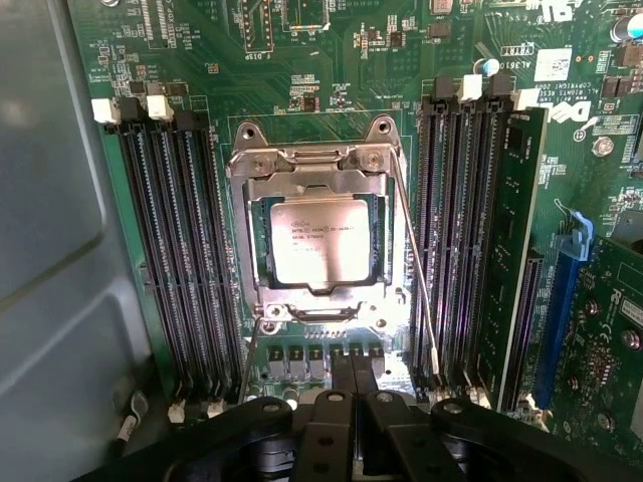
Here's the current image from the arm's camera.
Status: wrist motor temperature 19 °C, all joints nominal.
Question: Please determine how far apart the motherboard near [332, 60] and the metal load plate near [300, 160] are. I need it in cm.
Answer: 4.0 centimetres.

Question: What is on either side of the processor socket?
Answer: Long, dark memory slots are on either side of it.

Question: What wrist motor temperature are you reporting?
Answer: 19 °C

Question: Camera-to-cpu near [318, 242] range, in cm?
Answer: 17.4 centimetres.

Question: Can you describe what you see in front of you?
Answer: I see the inside of a computer, with a processor in a metal-framed socket on a green circuit board, rows of dark memory slots on both sides, and my black gripper at the bottom.

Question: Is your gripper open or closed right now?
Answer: My gripper looks closed.

